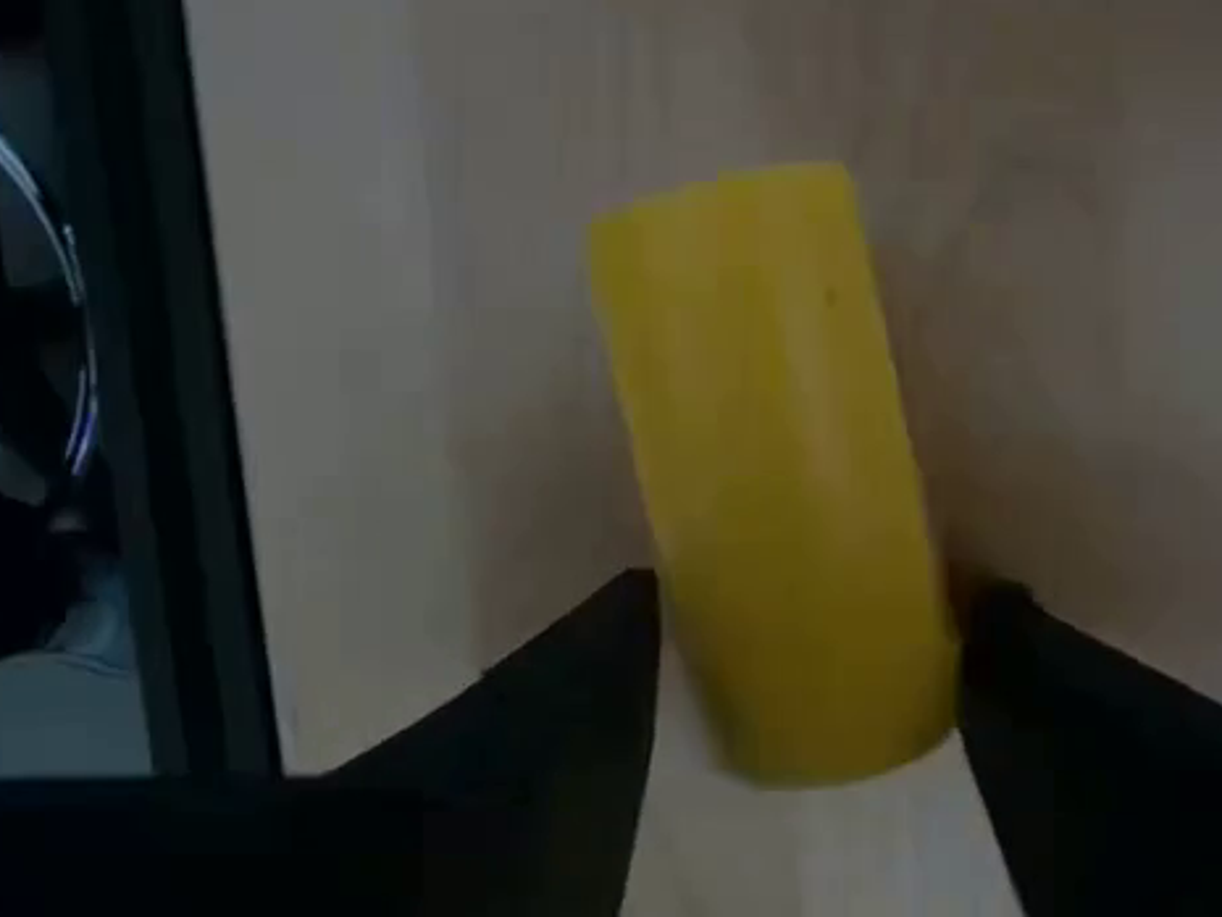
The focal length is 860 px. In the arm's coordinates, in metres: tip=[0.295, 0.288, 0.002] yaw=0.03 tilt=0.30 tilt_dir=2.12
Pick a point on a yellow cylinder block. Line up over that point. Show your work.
Yellow cylinder block: at (771, 458)
Where the gripper would land: (806, 592)
Error right in the image ≈ -0.002 m
Error up in the image ≈ 0.019 m
Image right, in the arm's axes = (cos(yaw), sin(yaw)) = (cos(0.03), sin(0.03)) = (1.000, 0.030)
Image up, in the arm's axes = (-sin(yaw), cos(yaw)) = (-0.030, 1.000)
Move = error right × image right + error up × image up = -0.002 × (1.000, 0.030) + 0.019 × (-0.030, 1.000) = (-0.003, 0.019) m
Target = tip + move = (0.295, 0.288) + (-0.003, 0.019) = (0.292, 0.307) m
Distance to move = √((-0.003)² + 0.019²) = 0.019 m
Lined up to begin with (within 0.02 m)? 0.019 < 0.02, so yes
